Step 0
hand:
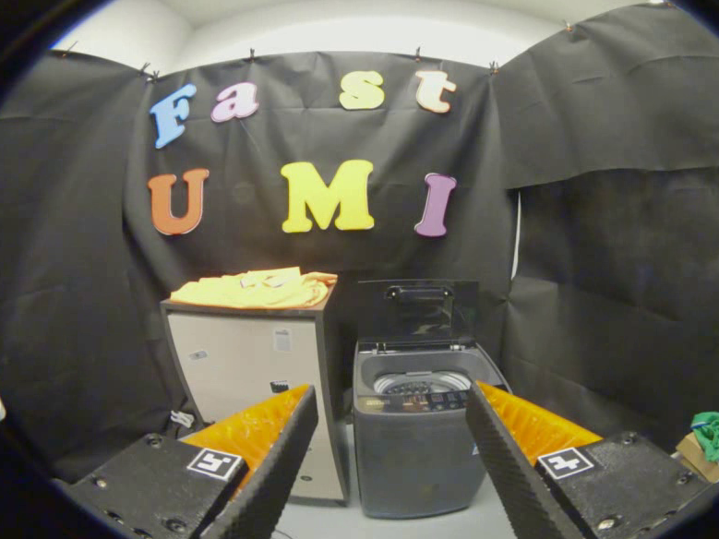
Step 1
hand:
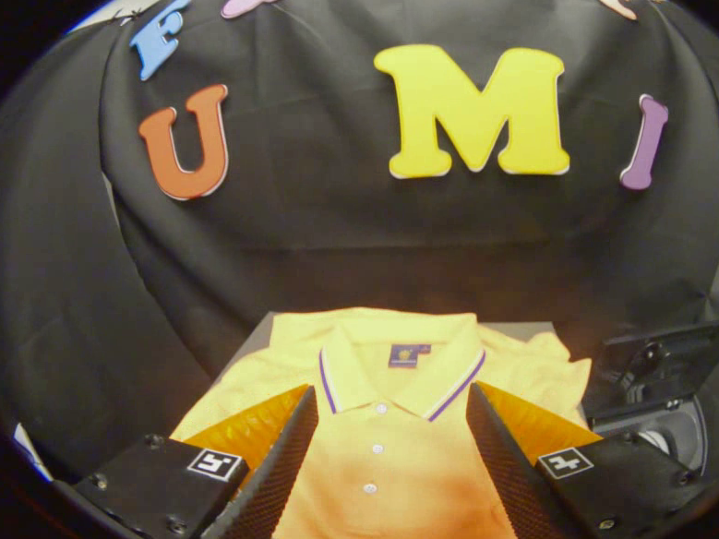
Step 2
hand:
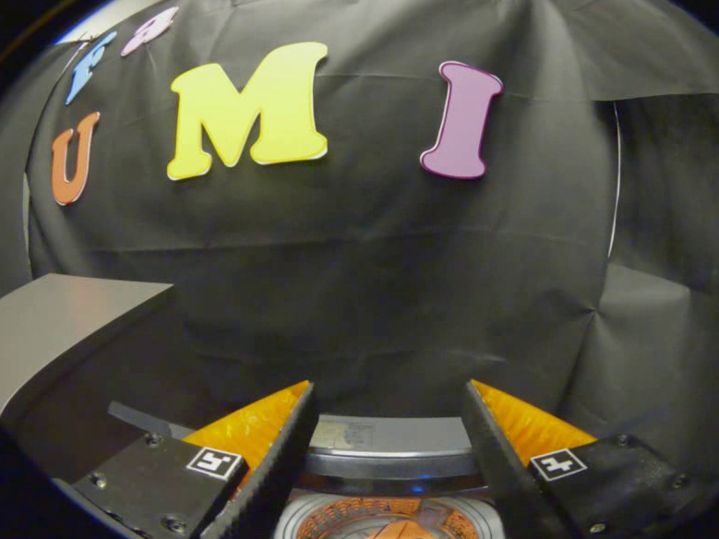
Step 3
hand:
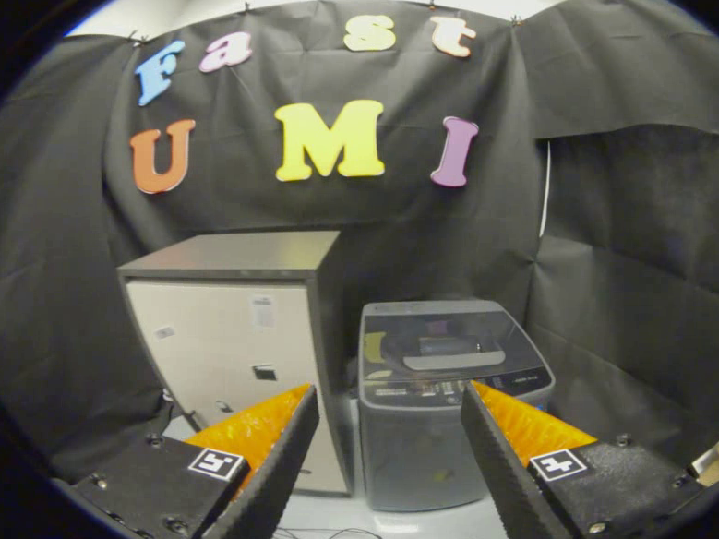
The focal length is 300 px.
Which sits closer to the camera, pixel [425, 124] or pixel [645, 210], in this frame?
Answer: pixel [645, 210]
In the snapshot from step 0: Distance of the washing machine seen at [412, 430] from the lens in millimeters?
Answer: 636 millimetres
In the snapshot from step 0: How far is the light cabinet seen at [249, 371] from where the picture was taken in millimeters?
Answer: 625 millimetres
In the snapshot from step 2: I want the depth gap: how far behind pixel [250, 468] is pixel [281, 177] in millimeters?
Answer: 485 millimetres
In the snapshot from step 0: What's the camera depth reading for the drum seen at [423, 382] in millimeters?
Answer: 849 millimetres
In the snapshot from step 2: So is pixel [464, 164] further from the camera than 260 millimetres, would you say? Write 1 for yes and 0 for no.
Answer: 1
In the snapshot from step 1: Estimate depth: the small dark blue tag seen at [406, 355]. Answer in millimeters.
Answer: 298 millimetres
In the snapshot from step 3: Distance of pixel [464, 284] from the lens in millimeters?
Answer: 1128 millimetres
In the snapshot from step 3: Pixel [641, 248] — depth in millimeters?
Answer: 566 millimetres
